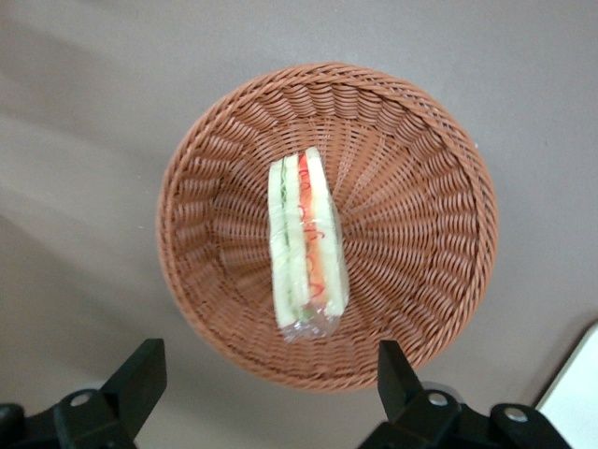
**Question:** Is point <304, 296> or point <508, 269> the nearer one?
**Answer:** Point <304, 296>, I think.

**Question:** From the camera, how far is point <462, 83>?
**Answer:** The camera is 13 inches from point <462, 83>.

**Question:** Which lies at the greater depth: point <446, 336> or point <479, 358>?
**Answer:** Point <479, 358> is the more distant one.

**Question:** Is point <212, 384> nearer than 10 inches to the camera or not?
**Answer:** No.

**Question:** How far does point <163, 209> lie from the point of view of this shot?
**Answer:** 13 inches or so.

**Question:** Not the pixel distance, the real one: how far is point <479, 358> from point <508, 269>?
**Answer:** Looks like 4 inches.

